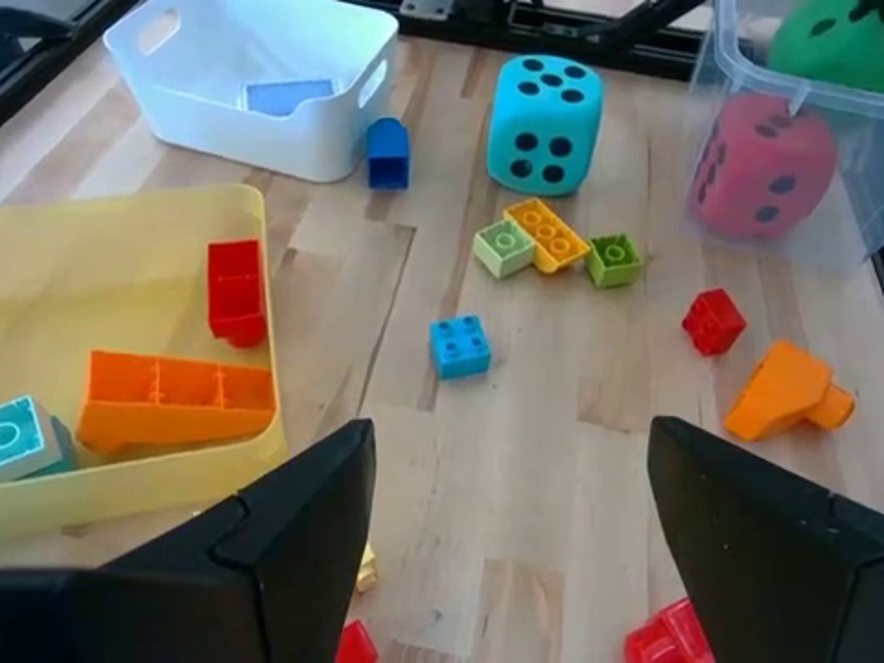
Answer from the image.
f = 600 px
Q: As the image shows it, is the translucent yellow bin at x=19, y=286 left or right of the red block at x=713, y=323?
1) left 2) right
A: 1
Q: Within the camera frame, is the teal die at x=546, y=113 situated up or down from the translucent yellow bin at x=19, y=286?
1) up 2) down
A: 1
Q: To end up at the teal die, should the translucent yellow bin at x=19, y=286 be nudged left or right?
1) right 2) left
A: 1
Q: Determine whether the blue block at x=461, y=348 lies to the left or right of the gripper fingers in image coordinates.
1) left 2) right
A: 1
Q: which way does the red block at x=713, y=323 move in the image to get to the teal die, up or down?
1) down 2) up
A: 2
